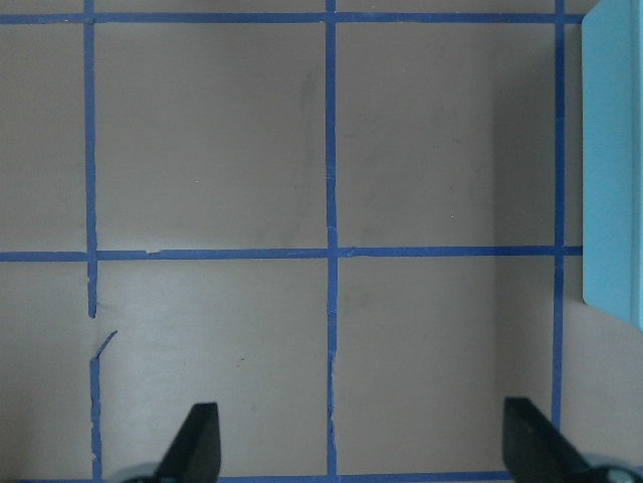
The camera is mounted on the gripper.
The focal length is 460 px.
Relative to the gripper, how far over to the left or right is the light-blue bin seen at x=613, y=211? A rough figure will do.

right: 26 cm

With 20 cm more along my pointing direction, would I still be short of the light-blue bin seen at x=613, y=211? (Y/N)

Y

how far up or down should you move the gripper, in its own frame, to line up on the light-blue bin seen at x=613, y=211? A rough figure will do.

up: 6 cm

